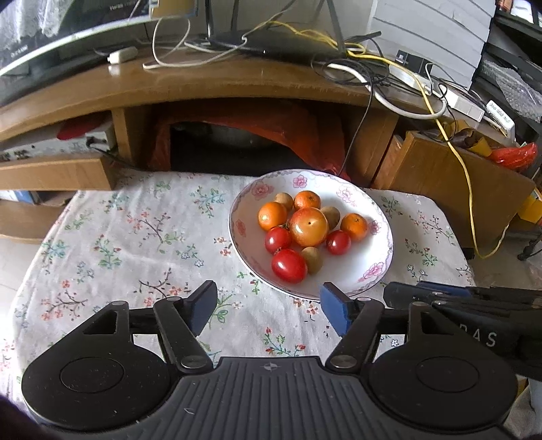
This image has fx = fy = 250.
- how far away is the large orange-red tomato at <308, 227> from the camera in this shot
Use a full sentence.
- The large orange-red tomato at <308, 227> appears at a camera distance of 0.25 meters.
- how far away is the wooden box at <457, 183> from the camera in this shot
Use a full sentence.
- The wooden box at <457, 183> appears at a camera distance of 0.35 meters.
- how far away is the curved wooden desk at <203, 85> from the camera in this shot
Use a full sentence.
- The curved wooden desk at <203, 85> appears at a camera distance of 0.25 meters.
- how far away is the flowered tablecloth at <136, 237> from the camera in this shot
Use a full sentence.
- The flowered tablecloth at <136, 237> appears at a camera distance of 0.27 meters.
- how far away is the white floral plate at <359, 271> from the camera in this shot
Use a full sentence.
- The white floral plate at <359, 271> appears at a camera distance of 0.26 meters.
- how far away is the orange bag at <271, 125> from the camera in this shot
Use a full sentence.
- The orange bag at <271, 125> appears at a camera distance of 0.37 meters.
